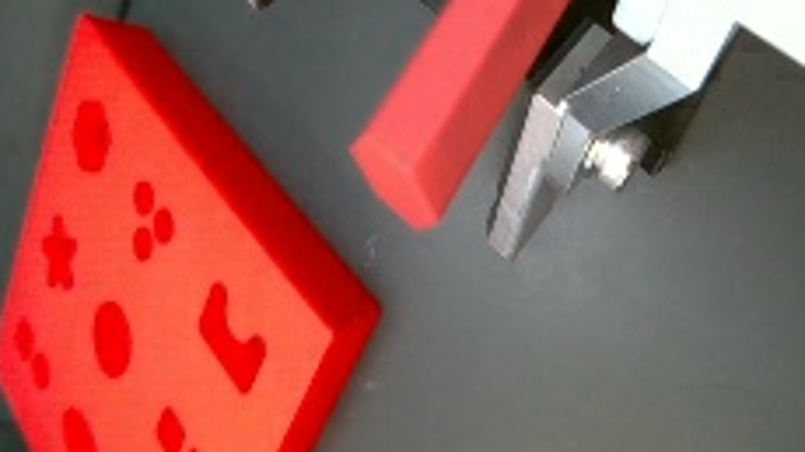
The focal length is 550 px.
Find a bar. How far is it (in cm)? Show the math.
Position in the image: (470, 61)
Edges: (432, 30), (516, 87)
Apparent size = sqrt((516 - 432)**2 + (87 - 30)**2) = 102 px
True size ~ 3.0 cm
Distance = focal length * true size / apparent size = 550 * 3.0 / 102 = 16.2 cm
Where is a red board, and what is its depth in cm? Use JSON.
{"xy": [155, 324], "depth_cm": 31.6}
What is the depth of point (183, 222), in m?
0.299
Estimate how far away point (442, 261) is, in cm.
27.4
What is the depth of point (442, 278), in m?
0.275
